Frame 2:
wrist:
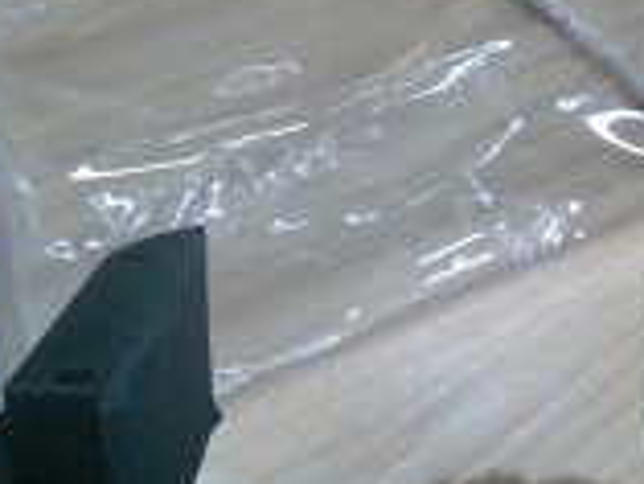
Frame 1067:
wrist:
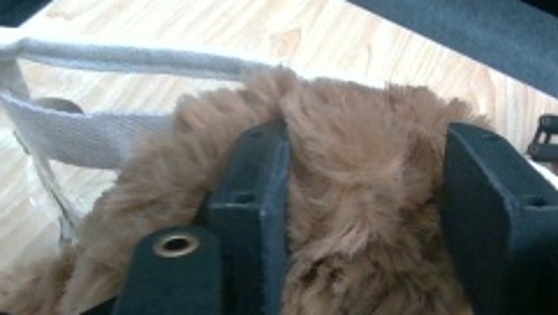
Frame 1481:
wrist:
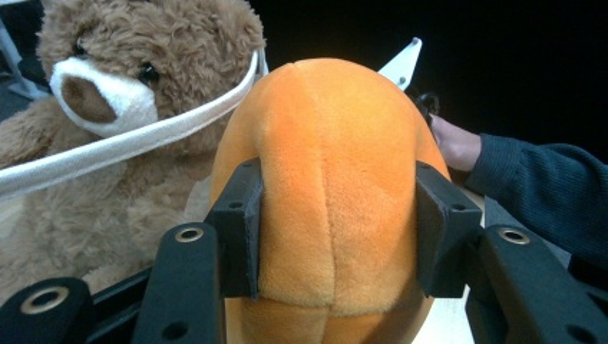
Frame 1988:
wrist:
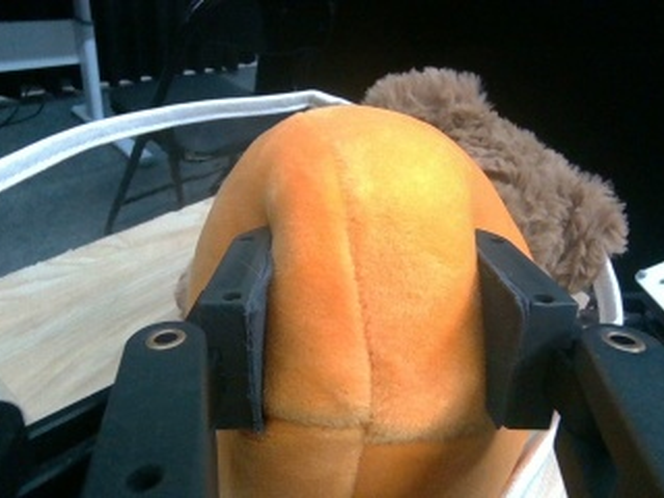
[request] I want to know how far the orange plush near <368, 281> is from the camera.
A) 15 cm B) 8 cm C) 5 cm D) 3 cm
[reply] B)
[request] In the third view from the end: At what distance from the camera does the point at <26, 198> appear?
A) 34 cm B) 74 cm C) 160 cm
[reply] A)
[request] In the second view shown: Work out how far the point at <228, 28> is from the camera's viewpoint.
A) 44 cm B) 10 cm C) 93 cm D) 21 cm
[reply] A)
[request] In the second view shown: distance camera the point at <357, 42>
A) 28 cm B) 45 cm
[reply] B)
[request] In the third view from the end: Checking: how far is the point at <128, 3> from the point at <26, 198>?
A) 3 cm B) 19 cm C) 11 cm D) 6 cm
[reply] B)
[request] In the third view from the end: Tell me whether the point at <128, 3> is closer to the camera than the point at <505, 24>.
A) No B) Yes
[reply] B)
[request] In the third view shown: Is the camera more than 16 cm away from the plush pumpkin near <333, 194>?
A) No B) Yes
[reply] A)
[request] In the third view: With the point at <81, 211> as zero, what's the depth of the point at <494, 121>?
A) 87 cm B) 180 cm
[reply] A)
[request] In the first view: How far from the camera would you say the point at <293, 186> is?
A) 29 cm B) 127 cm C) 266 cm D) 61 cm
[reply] A)
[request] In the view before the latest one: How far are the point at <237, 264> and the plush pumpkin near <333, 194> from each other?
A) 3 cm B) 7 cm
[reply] A)
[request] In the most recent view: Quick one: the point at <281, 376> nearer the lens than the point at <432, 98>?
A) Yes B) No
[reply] A)
